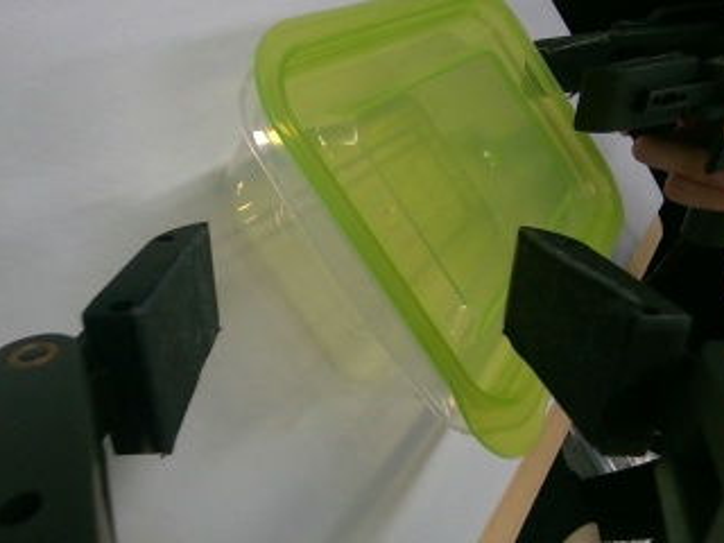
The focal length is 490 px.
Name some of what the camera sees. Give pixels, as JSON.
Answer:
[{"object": "container", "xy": [417, 170]}]

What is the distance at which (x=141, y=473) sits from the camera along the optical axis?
0.347 ft

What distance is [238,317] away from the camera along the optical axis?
13.5 cm

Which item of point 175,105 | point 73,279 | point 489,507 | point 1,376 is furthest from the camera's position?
point 489,507

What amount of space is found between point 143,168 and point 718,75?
0.686ft

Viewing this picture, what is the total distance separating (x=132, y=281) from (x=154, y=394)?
0.060 feet

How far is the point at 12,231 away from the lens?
0.342 feet

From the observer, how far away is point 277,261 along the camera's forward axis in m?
0.150

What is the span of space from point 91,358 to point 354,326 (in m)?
0.100

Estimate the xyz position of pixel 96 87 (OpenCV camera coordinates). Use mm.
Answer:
(-73, -50, 129)

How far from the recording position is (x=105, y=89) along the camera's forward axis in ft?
0.428

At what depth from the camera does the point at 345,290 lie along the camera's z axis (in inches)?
6.18

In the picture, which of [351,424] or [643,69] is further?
[643,69]

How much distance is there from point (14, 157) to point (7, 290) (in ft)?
0.108

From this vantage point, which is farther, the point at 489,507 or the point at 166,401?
the point at 489,507

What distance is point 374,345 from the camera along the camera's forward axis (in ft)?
0.535

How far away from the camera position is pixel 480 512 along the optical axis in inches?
6.70

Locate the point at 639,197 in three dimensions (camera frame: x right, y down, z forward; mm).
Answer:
(211, -56, 387)
